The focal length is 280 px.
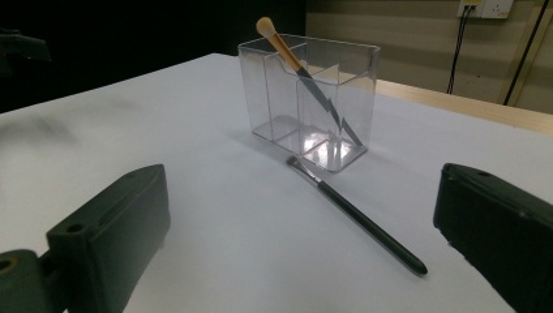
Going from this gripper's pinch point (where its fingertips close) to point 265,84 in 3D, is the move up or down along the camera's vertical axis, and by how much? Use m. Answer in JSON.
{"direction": "up", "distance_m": 0.075}

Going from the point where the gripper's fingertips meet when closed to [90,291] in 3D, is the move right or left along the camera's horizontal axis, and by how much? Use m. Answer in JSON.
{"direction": "left", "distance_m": 0.042}

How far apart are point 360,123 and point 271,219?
0.382 ft

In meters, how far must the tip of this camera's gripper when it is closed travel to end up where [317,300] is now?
0.093

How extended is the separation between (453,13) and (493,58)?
0.814ft

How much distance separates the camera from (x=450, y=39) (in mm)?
1228

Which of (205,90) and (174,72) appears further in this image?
(174,72)

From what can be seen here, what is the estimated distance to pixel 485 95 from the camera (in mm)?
1244

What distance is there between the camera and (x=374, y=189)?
23.5 cm

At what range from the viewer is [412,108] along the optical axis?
13.72 inches

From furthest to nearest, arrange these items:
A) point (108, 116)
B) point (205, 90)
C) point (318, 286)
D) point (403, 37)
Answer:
point (403, 37)
point (205, 90)
point (108, 116)
point (318, 286)

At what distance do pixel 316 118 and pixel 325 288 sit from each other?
0.132 m

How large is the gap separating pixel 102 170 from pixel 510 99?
1.498m

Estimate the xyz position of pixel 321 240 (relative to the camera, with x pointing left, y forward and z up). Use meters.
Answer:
(-0.032, 0.197, -0.059)

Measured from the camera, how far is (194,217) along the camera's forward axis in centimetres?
22.8

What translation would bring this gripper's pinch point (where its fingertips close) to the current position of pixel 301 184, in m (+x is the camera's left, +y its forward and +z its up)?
(-0.014, 0.138, -0.019)

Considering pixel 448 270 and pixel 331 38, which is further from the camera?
pixel 331 38

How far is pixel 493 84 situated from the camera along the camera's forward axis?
47.47 inches

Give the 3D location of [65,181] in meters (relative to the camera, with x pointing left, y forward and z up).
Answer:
(0.212, 0.284, -0.026)

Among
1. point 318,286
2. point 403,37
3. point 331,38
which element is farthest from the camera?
point 331,38

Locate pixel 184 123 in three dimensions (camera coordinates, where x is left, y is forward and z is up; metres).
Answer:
(0.120, 0.371, 0.043)

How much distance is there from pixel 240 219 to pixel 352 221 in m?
0.085

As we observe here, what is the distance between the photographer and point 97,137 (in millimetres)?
359

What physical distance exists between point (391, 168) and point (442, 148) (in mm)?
64

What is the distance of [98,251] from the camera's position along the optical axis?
50mm

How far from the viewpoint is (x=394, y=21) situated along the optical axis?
1.359 metres

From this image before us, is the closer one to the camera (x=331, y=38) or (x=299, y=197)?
(x=299, y=197)
